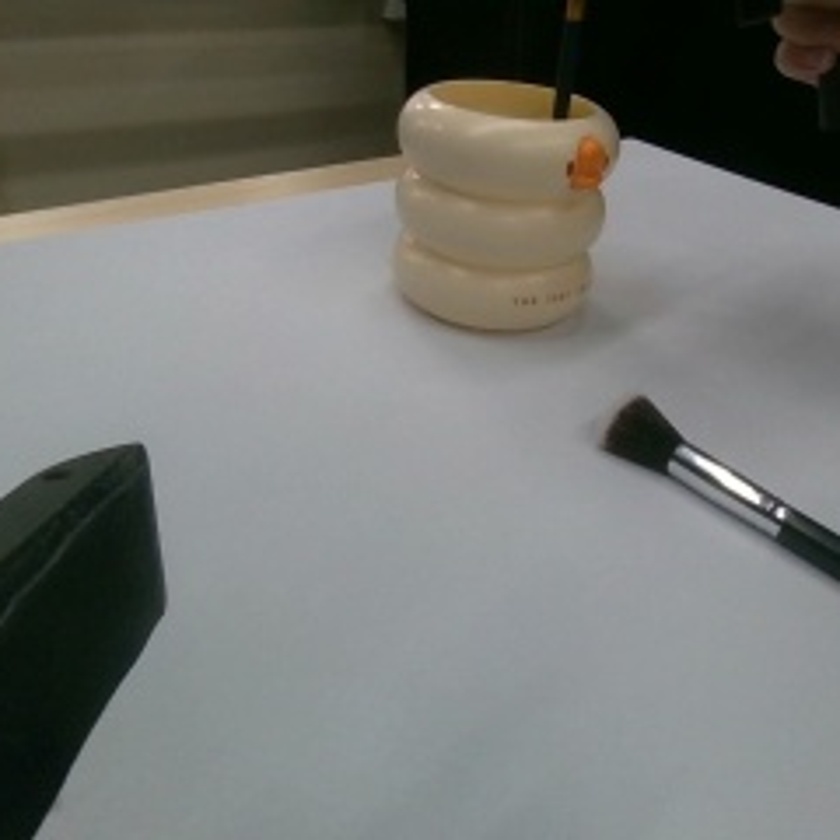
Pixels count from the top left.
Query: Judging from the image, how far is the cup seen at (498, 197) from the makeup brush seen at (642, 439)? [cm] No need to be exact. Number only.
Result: 12
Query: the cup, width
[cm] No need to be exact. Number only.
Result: 9
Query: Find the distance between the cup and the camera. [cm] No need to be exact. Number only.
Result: 32
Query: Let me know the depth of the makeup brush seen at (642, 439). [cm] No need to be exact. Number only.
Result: 28
